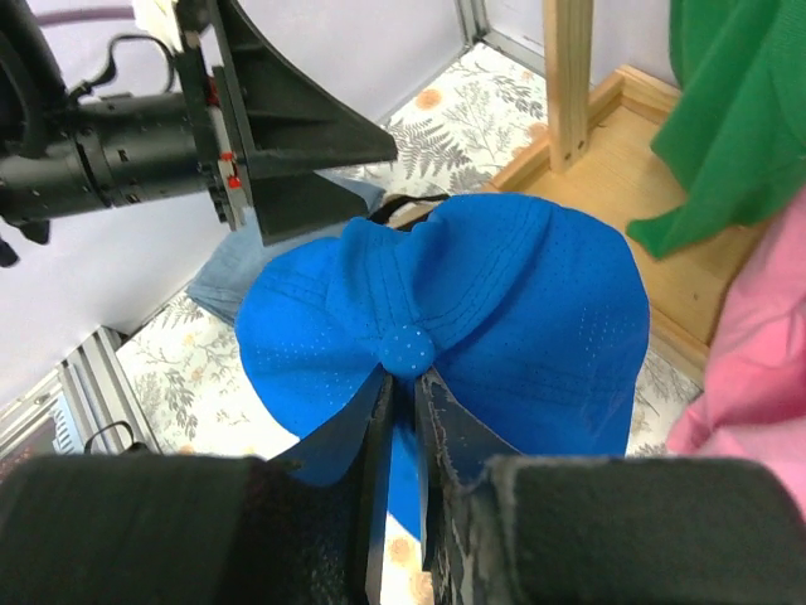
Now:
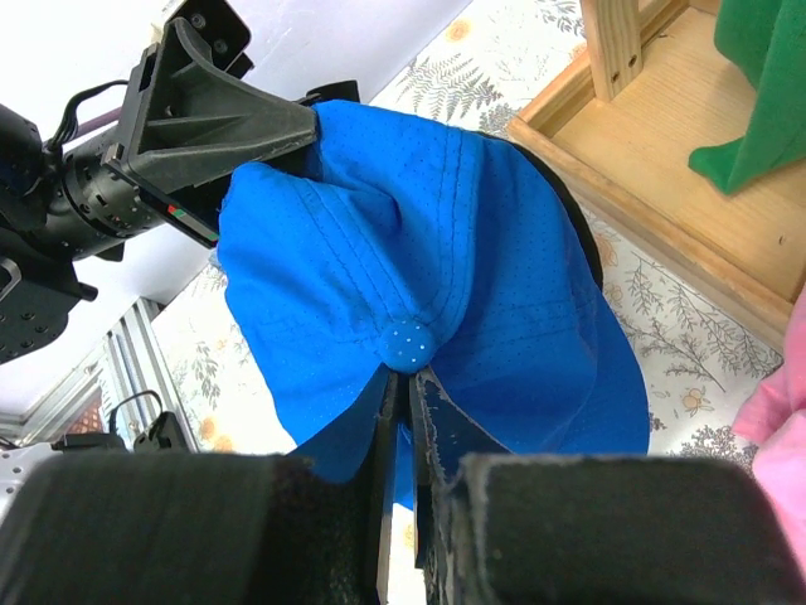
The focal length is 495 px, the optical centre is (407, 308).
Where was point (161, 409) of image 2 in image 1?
[132, 439]
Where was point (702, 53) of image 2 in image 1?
[632, 144]
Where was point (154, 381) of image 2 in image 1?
[121, 412]
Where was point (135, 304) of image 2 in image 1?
[96, 333]
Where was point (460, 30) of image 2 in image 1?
[430, 99]
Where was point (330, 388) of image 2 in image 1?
hidden
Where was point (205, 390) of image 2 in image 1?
[181, 420]
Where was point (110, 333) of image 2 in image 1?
[65, 362]
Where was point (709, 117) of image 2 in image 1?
[640, 196]
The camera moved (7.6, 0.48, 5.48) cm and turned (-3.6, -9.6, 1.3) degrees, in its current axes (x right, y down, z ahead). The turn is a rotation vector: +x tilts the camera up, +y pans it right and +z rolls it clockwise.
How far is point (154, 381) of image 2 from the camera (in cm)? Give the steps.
Same point in image 1: (121, 412)
Lens distortion: small
With the camera's turn undone = (121, 412) rotated by (3.6, 9.6, -1.3) degrees = (227, 378)
Shift in x = 227 − 154 = 73 px
Pixels from centre = 227 − 407 = -180 px
Depth = (focal length × move right − pixels from centre × move ahead) ÷ shift = (495 × 7.6 − (-180) × 5.48) ÷ 73 = (3762 − (-986.4)) ÷ 73 = 4748.4 ÷ 73 = 65.0 cm
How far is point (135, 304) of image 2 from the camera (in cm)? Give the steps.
Same point in image 1: (96, 333)
Lens distortion: small
With the camera's turn undone = (96, 333) rotated by (3.6, 9.6, -1.3) degrees = (202, 307)
Shift in x = 202 − 135 = 67 px
Pixels from centre = 202 − 407 = -205 px
Depth = (focal length × move right − pixels from centre × move ahead) ÷ shift = (495 × 7.6 − (-205) × 5.48) ÷ 67 = (3762 − (-1123.4)) ÷ 67 = 4885.4 ÷ 67 = 72.9 cm
